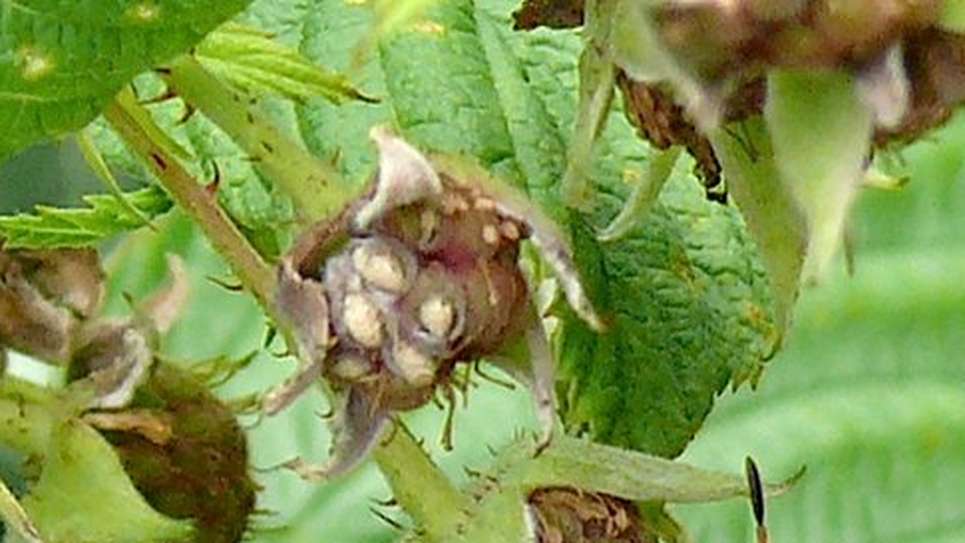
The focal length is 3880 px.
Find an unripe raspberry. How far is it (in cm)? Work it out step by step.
Position in the image: (412, 289)
Edges: (269, 408), (520, 197)
Size in the image = sqrt((520 - 269)**2 + (408 - 197)**2) = 328 px
Real size ~ 1.3 cm
Distance = focal length * real size / size in the image = 3880 * 1.3 / 328 = 15.4 cm
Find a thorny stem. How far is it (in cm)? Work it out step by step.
Position in the image: (313, 205)
Edges: (193, 58), (444, 528)
Size in the image = sqrt((444 - 193)**2 + (528 - 58)**2) = 533 px
Real size ~ 2.1 cm
Distance = focal length * real size / size in the image = 3880 * 2.1 / 533 = 15.3 cm
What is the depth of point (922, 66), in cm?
13.3
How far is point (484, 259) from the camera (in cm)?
14.8
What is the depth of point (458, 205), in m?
0.149
